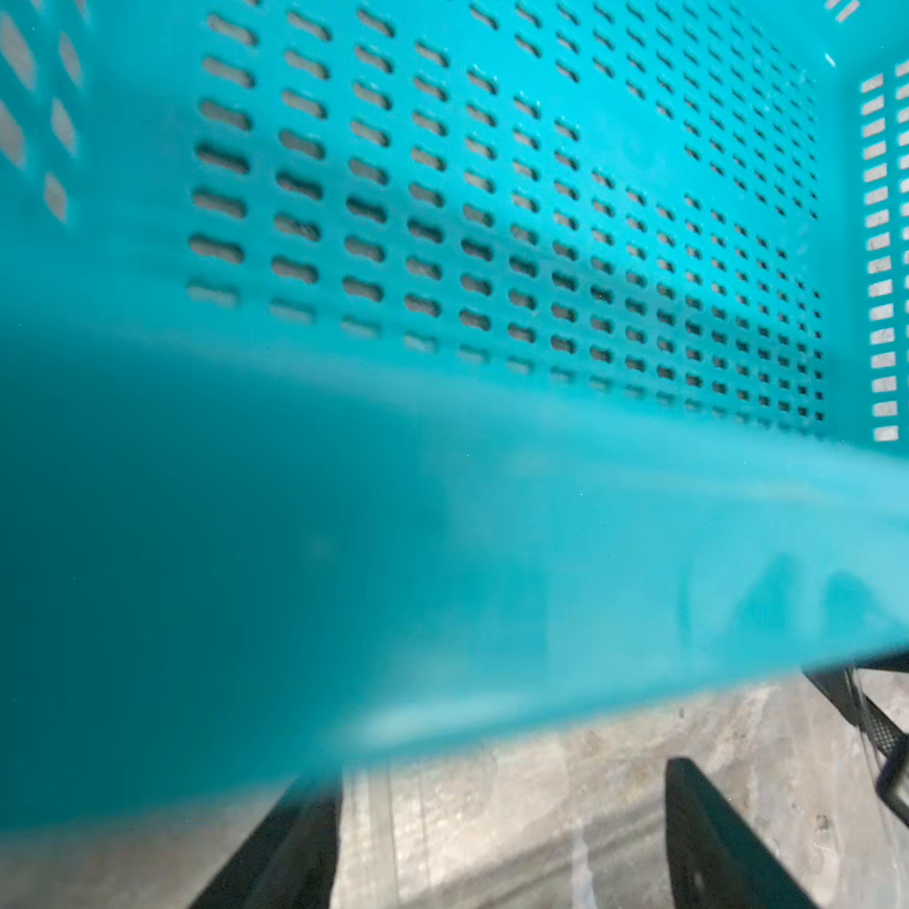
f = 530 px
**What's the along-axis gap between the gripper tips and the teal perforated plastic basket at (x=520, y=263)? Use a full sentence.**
Only counting the approach direction, the teal perforated plastic basket at (x=520, y=263) is forward of the fingertip plane by 0.10 m.

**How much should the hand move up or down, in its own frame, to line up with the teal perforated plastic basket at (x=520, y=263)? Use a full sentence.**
The gripper's vertical error to the teal perforated plastic basket at (x=520, y=263), expressed in its own frame, is 0.07 m up.

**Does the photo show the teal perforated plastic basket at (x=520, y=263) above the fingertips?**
Yes.

